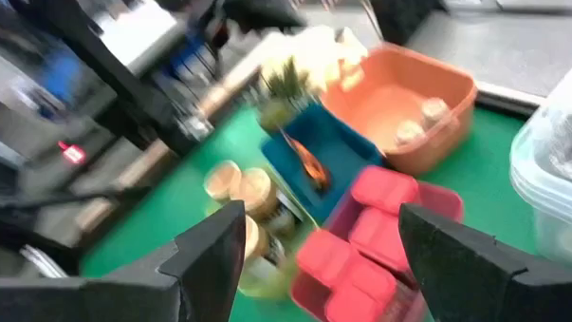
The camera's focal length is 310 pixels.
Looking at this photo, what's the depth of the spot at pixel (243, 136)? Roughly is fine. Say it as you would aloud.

Sixty-eight centimetres.

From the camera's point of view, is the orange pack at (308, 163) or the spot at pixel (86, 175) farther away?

The spot at pixel (86, 175).

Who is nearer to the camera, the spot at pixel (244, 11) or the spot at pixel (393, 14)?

The spot at pixel (244, 11).

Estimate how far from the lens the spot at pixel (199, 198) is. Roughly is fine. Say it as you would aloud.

Sixty-two centimetres.

